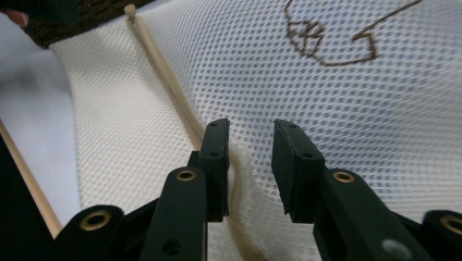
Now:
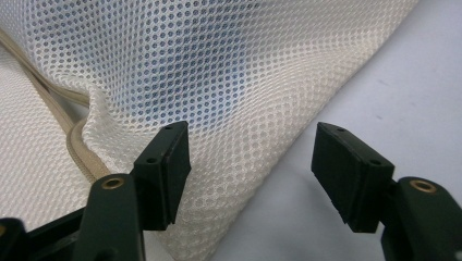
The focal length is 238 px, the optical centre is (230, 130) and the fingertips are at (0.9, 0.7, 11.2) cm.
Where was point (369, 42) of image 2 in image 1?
out of view
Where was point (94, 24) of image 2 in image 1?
[263, 87]
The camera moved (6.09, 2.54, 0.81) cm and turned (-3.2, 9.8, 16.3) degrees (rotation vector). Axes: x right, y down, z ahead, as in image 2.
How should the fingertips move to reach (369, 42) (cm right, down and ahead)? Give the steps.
In image 1: out of view, so can't triangulate
Depth by eye ≈ 13.9 cm
Right of the camera = (x - centre x) * depth / focal length = (369 - 230) * 13.9 / 238 = 8.1 cm
Down from the camera = (y - centre y) * depth / focal length = (42 - 130) * 13.9 / 238 = -5.1 cm
From the fingertips = (right, down, depth) - fingertips = (8.1, -5.1, 13.9) - (0.9, 0.7, 11.2) = (7.2, -5.8, 2.7) cm
Would the fingertips close on that exact spot? no
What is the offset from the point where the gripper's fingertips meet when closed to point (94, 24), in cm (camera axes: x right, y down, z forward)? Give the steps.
In image 1: (263, 87)
Lens distortion: small
Corrected for the turn = (263, 87) rotated by (3.2, -9.8, -16.3) degrees = (207, 72)
Disparity in x = 207 - 94 = 113 px
Pixels from centre = 207 - 230 = -23 px
Depth = (focal length * move right - pixels from centre * move ahead) / disparity = (238 * 6.09 - (-23) * 0.81) / 113 = (1449.42 - (-18.63)) / 113 = 1468.05 / 113 = 13.0 cm
Right of the camera = (x - centre x) * depth / focal length = (94 - 230) * 13.0 / 238 = -7.4 cm
Down from the camera = (y - centre y) * depth / focal length = (24 - 130) * 13.0 / 238 = -5.8 cm
From the fingertips = (right, down, depth) - fingertips = (-7.4, -5.8, 13.0) - (0.9, 0.7, 11.2) = (-8.3, -6.5, 1.8) cm
Would the fingertips close on that exact spot? no
